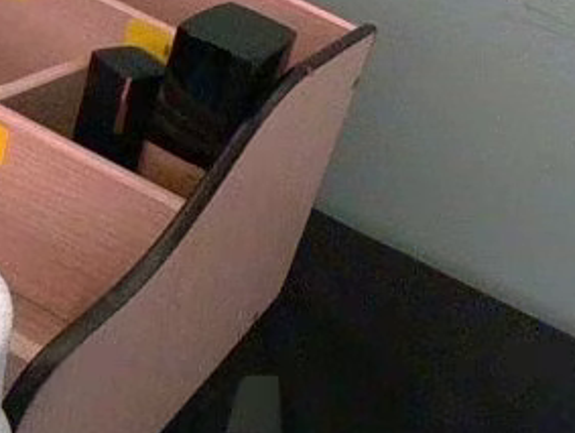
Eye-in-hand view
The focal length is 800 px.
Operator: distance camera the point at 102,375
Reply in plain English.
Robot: Measured from the camera, the point at 102,375 is 22.1 centimeters away.
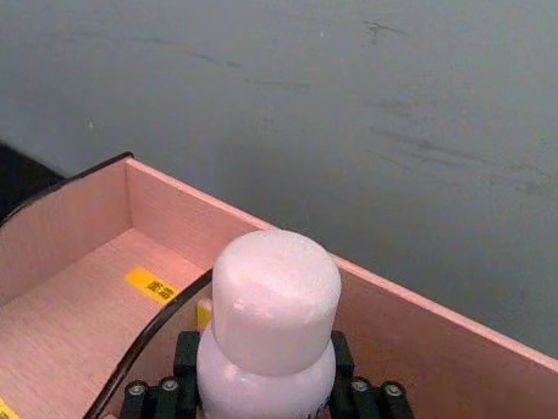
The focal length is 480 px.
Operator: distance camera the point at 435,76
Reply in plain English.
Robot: Measured from the camera, the point at 435,76 is 26.5 centimeters away.
